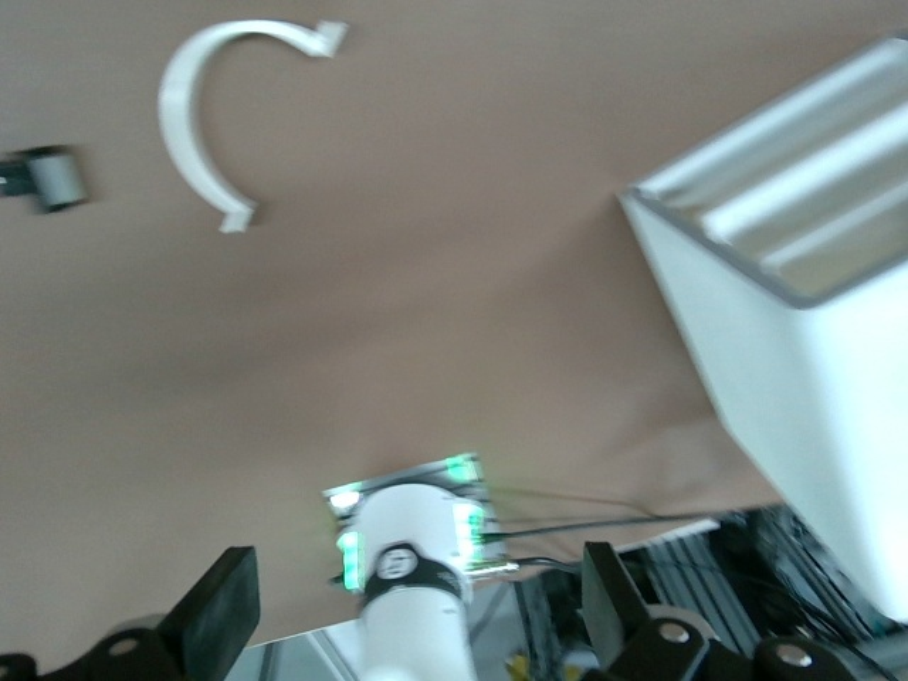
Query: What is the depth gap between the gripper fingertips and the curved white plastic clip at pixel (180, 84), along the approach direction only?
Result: approx. 0.299 meters
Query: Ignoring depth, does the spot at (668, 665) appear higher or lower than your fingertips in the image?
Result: lower
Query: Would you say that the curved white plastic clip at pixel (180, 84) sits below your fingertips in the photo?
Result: no
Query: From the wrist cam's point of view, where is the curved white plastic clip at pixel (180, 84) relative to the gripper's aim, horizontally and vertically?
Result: 0.215 meters to the left / 0.249 meters up
